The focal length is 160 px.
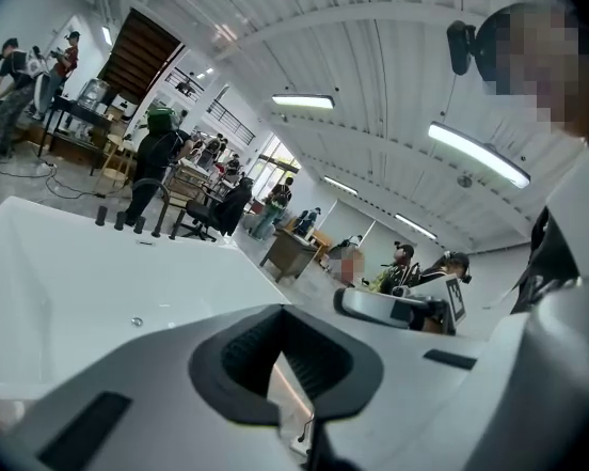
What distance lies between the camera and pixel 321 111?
2259 mm

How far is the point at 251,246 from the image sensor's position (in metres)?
2.995

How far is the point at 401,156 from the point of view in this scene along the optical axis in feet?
6.393

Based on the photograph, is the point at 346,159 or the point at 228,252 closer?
the point at 228,252

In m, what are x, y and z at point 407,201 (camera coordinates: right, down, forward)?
(2.675, -0.776, 3.405)

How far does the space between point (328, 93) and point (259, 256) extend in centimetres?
279.2

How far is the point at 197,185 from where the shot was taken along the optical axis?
2586 mm

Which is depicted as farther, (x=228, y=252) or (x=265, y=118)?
(x=265, y=118)

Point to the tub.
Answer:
(65, 277)

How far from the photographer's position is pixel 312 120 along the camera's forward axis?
2.622m

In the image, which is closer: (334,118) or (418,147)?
(418,147)

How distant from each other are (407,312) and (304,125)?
337.2 centimetres

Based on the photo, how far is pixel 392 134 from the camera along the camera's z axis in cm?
185.3

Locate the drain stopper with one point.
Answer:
[137, 323]

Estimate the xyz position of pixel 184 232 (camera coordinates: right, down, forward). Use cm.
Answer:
(-140.1, -2.9, 178.6)

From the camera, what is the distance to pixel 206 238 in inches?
78.72

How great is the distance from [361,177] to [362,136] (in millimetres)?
1773

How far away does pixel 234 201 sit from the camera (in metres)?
1.782

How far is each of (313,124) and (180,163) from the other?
2.429 meters
